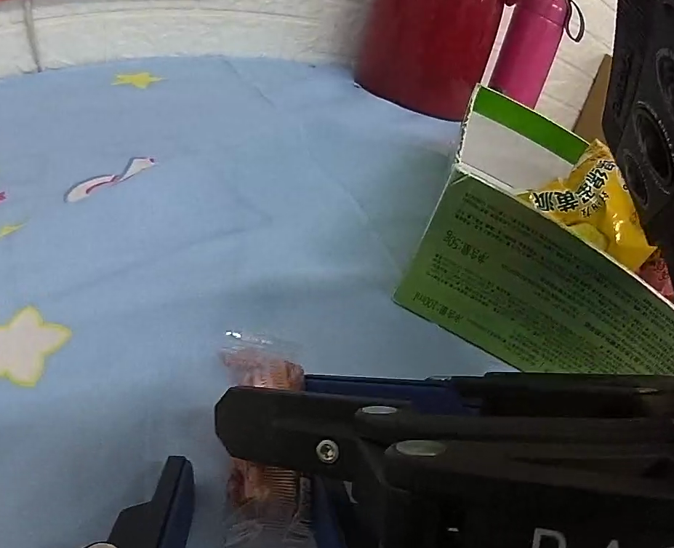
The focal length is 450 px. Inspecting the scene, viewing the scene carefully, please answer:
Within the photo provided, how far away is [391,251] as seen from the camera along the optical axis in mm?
231

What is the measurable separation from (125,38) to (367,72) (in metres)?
0.256

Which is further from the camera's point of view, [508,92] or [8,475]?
[508,92]

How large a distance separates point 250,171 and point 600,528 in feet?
0.828

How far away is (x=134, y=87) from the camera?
33.9 cm

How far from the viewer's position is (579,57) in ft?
2.145

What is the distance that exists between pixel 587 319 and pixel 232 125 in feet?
0.840

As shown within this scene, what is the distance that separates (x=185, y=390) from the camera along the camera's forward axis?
0.139 meters

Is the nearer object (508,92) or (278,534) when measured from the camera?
(278,534)

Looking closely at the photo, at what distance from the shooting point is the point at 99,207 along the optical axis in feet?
0.661

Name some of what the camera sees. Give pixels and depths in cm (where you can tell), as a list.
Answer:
- pink bottle [533,40]: 43.8 cm
- blue cartoon cloth [104,251]: 17.8 cm
- yellow pack [591,200]: 20.1 cm
- open green carton [504,273]: 17.0 cm
- small clear-wrapped reddish-brown snack [265,495]

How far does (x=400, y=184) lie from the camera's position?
296 mm

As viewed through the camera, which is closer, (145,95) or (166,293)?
(166,293)

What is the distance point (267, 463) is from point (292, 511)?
0.018 m

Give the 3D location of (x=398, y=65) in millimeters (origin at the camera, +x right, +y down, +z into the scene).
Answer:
(72, -219, 433)

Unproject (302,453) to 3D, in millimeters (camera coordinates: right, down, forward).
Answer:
(-7, 38, 90)

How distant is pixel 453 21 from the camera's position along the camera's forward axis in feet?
1.309

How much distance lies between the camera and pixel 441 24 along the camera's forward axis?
0.401 meters
